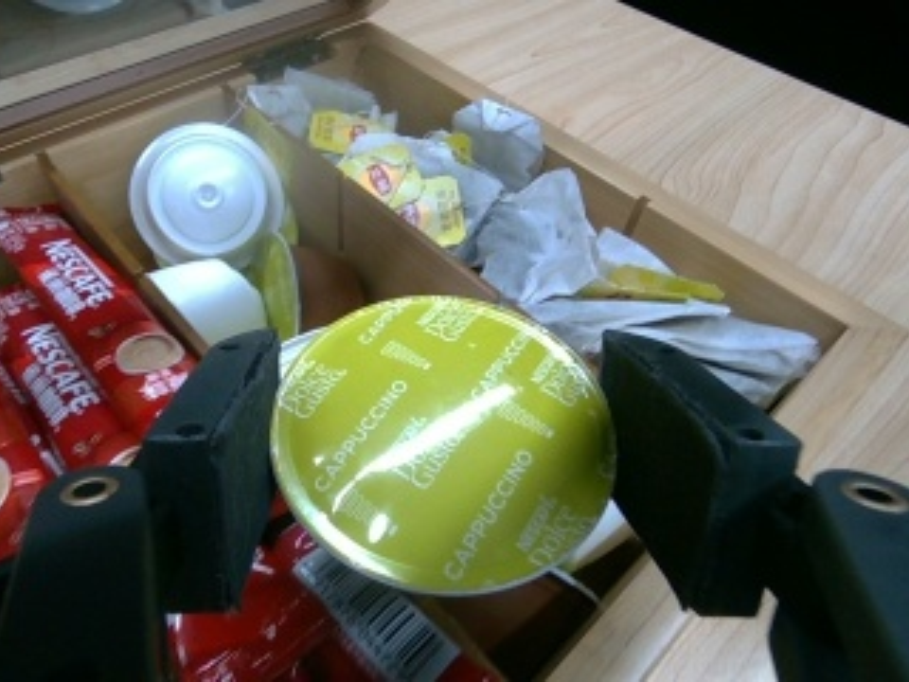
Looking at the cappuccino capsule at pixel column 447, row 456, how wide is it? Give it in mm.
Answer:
46 mm
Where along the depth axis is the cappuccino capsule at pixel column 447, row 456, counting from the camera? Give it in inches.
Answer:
That's 3.2 in.
